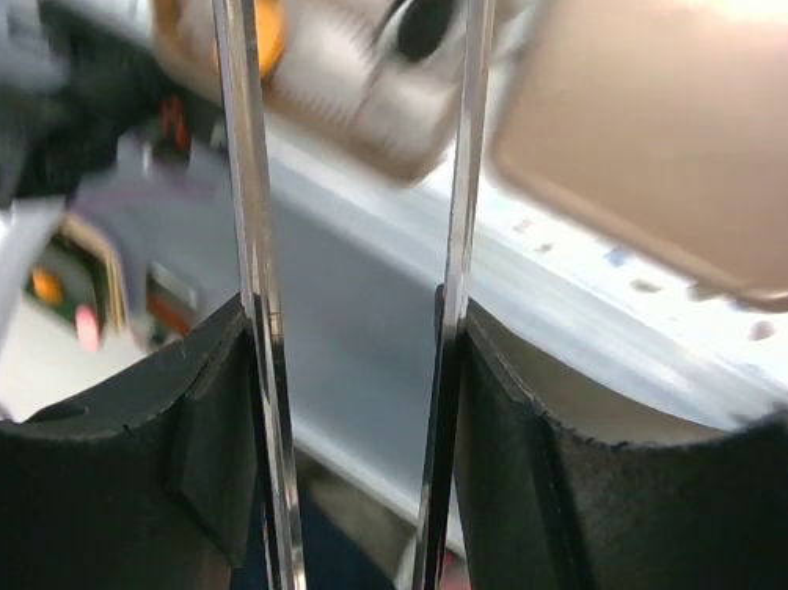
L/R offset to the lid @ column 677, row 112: Right 6 in.
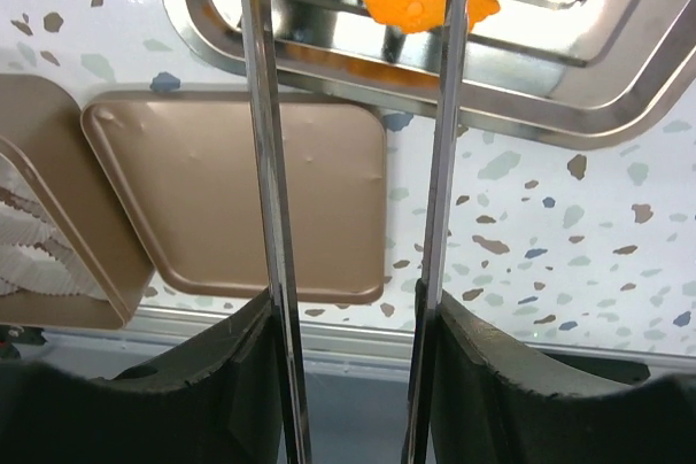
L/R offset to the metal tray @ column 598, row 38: Right 5 in.
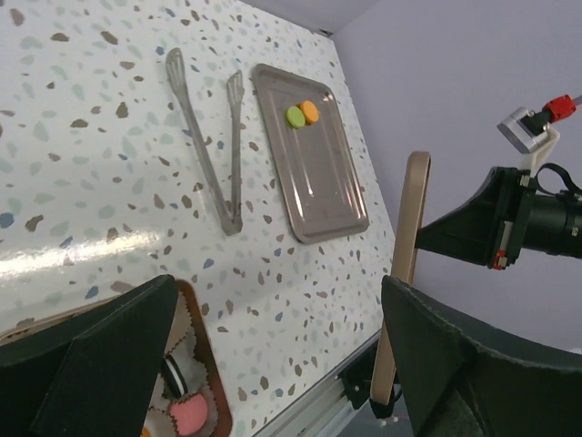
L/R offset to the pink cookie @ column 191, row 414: Left 4 in.
